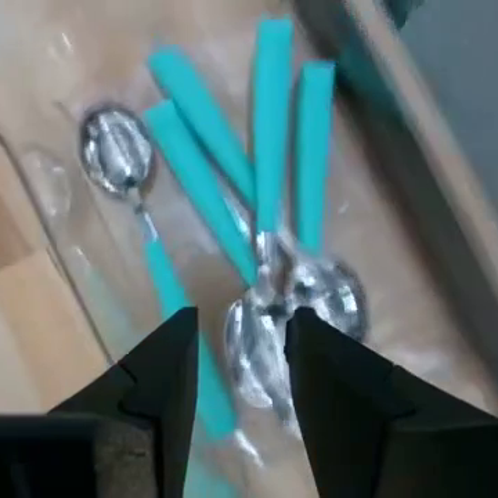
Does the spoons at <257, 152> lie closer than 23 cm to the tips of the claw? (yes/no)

yes

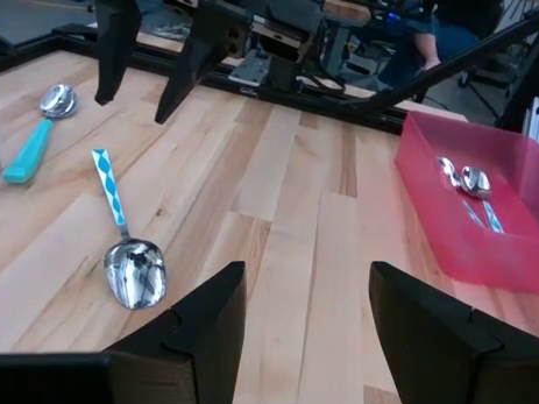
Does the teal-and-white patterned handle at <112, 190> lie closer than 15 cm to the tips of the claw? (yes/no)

no

